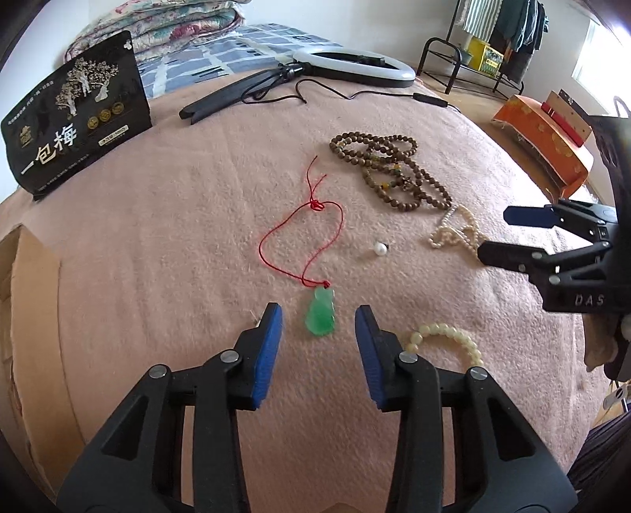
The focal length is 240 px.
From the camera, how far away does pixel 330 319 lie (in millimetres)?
139

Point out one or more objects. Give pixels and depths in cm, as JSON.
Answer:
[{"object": "green pendant", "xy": [322, 311], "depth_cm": 14.2}, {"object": "pink blanket", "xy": [177, 245], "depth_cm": 15.7}]

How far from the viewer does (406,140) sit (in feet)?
0.806

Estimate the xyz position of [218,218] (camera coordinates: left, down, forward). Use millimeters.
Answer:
(74, -23, 171)

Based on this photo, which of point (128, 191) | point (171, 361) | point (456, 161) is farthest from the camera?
point (456, 161)

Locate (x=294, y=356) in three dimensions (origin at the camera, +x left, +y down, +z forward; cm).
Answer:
(1.3, 6.0, 12.8)

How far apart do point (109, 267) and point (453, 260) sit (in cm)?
27.4

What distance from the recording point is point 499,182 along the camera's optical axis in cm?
23.6

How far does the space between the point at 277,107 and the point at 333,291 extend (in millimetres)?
244

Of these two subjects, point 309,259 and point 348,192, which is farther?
point 348,192

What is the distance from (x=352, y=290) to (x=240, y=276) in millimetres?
72

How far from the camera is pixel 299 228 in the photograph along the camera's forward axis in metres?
0.172

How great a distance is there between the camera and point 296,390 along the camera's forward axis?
0.117m

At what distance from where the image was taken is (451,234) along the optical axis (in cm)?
17.8

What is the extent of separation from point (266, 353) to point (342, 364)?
0.061 meters

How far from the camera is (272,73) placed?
287 mm

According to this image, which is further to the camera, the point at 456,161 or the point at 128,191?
the point at 456,161

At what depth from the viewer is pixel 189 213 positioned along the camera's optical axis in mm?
172
